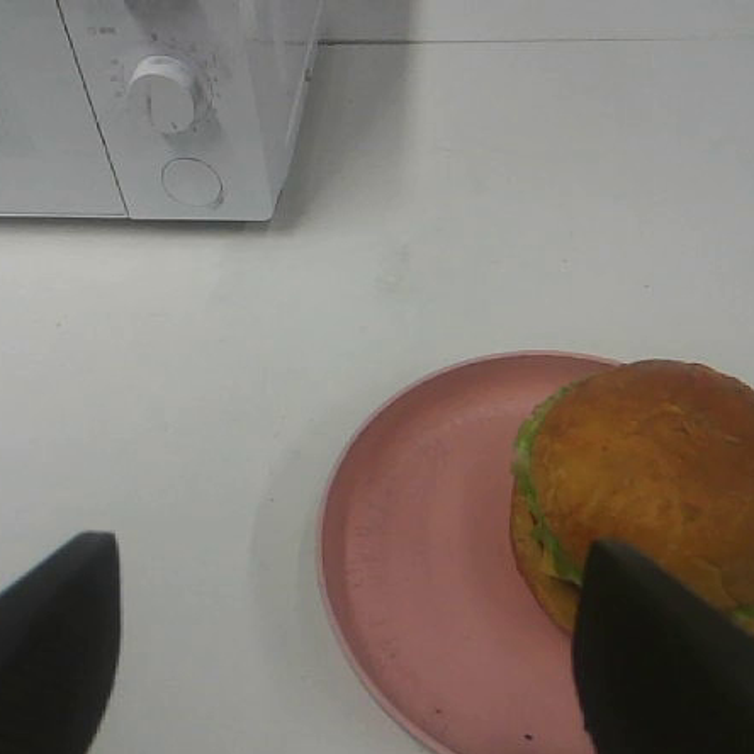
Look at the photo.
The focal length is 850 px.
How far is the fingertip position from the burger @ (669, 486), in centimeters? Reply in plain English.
The burger @ (669, 486) sits 19 centimeters from the gripper's fingertips.
